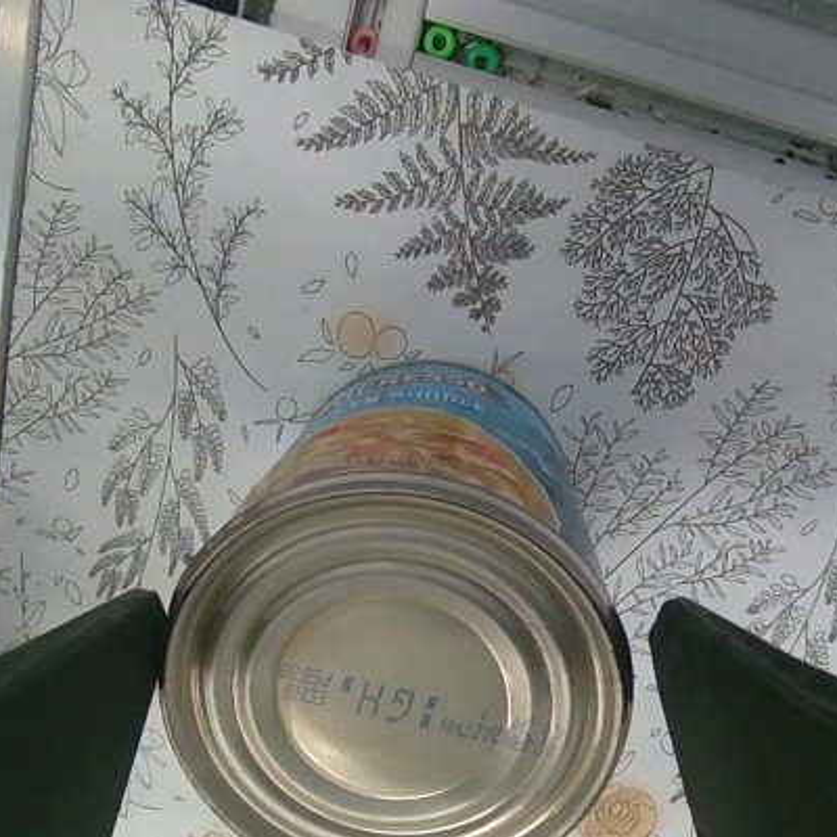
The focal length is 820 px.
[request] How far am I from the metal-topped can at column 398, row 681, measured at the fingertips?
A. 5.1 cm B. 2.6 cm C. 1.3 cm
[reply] C.
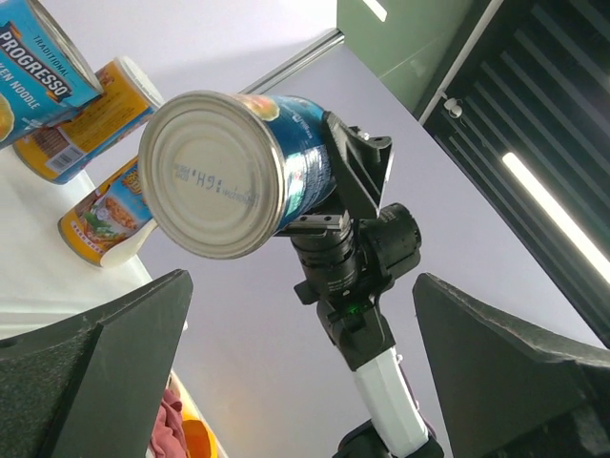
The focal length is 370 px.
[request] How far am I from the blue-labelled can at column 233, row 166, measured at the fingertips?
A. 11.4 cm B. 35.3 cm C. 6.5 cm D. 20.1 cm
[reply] C.
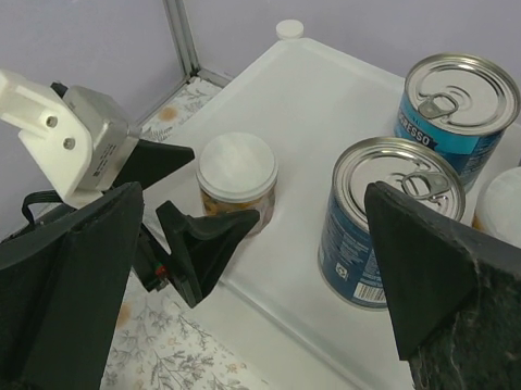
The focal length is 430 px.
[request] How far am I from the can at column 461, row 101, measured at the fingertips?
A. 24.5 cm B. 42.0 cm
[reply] A.
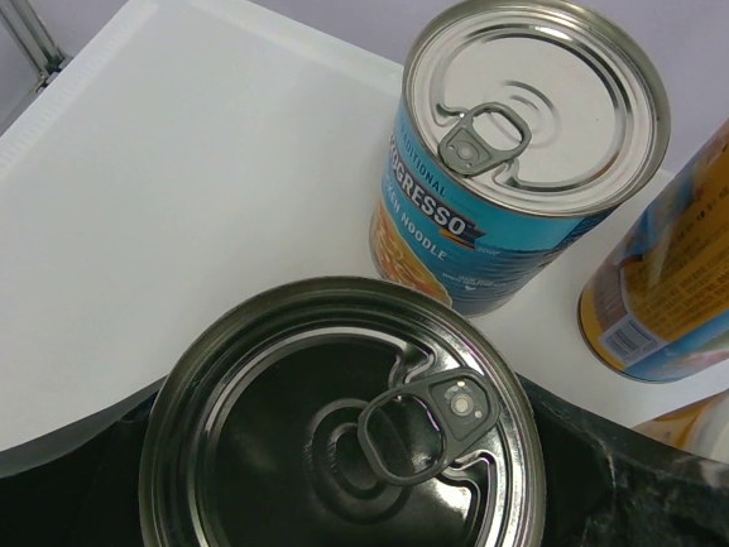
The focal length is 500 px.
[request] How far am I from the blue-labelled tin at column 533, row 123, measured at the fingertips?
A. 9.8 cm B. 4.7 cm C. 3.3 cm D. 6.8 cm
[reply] A.
